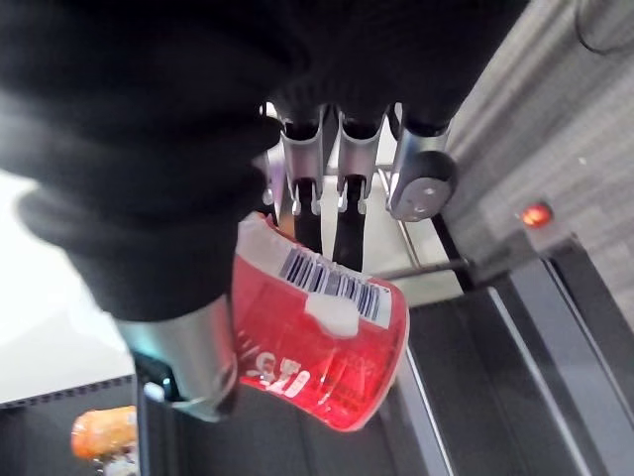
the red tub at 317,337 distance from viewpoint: 9.7 centimeters
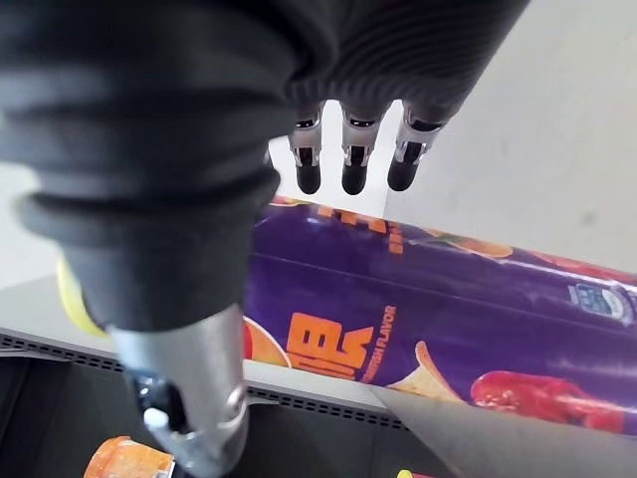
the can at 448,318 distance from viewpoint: 10.0 centimeters
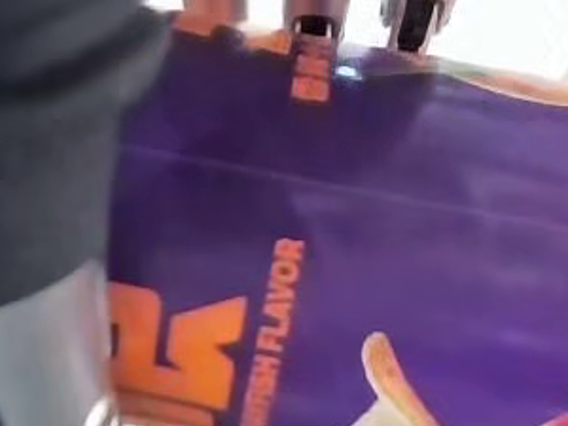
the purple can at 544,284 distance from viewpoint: 8.8 centimeters
